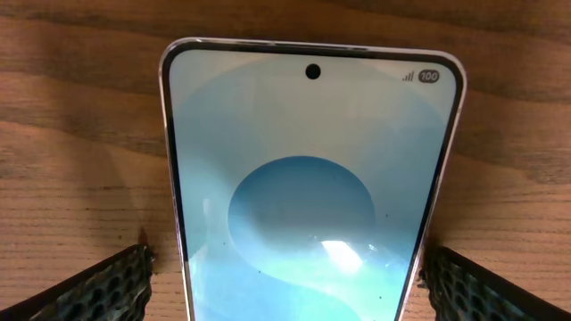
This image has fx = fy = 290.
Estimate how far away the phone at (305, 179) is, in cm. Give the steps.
True size: about 7.2 cm
Edge pixels: (171, 179), (440, 179)
Size in pixels = 440 - 171 = 269 px
Depth = focal length * true size / size in pixels = 290 * 7.2 / 269 = 7.8 cm
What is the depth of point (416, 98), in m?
0.07
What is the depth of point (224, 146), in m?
0.07
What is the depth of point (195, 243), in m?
0.09
